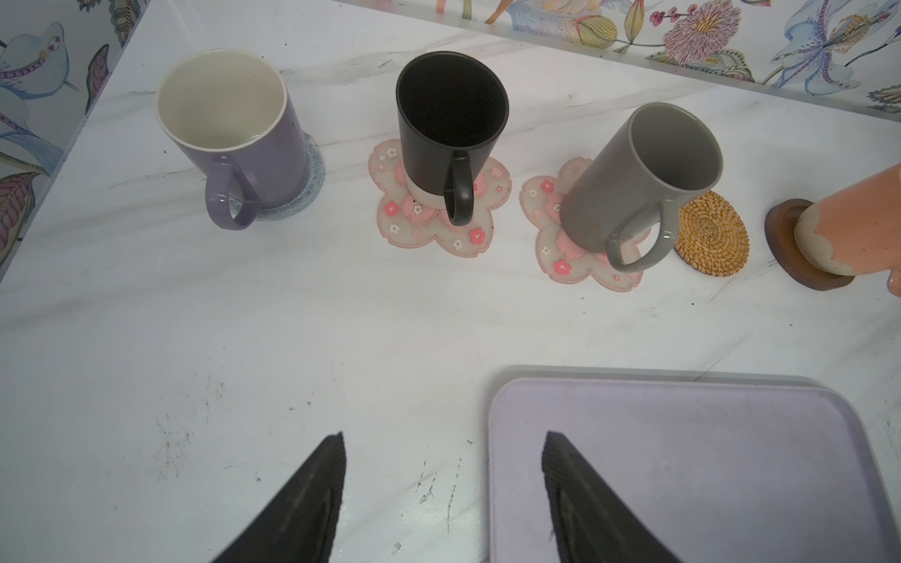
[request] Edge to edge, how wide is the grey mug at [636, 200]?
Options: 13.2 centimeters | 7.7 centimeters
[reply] 7.7 centimeters
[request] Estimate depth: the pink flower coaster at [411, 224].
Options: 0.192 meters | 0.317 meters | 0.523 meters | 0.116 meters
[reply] 0.317 meters
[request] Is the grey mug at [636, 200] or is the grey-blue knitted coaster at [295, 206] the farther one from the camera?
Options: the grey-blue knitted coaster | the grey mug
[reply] the grey-blue knitted coaster
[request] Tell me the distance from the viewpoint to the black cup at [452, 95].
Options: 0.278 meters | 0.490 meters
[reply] 0.278 meters
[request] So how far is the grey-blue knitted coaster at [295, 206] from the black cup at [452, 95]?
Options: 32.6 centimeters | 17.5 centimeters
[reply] 17.5 centimeters
